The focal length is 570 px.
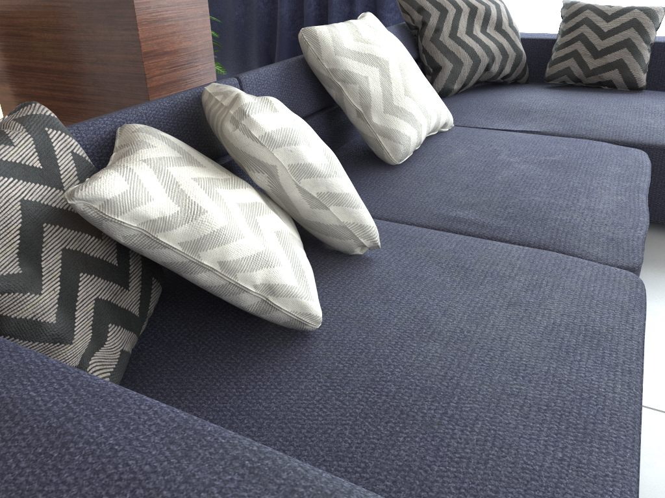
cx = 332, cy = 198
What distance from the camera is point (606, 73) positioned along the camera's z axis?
2.34 meters

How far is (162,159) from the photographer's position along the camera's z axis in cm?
89

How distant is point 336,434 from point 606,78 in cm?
213

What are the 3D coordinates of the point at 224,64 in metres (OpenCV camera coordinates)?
(-0.79, -0.98, 4.21)

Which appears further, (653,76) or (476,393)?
(653,76)

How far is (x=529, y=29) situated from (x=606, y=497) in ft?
9.87

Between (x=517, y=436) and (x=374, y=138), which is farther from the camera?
(x=374, y=138)

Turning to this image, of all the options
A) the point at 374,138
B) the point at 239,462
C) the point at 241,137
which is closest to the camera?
the point at 239,462

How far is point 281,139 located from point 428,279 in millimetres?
374

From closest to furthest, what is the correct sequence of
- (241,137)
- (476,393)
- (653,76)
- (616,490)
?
(616,490), (476,393), (241,137), (653,76)

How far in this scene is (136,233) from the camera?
77cm

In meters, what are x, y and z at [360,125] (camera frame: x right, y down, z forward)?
(0.08, -0.20, 1.62)

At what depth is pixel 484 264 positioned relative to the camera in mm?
1113

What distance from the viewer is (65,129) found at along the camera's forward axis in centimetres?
92

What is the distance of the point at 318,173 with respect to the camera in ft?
3.49

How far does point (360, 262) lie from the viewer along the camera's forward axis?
1.11m

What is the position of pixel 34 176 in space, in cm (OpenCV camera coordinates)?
(-40, -3, 76)

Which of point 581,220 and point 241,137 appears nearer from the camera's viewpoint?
point 241,137

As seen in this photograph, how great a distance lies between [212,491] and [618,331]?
0.74 m

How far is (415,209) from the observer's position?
1377mm

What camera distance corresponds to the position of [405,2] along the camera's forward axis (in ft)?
7.86

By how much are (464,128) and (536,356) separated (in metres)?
1.25

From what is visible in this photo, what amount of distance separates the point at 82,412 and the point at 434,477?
391mm
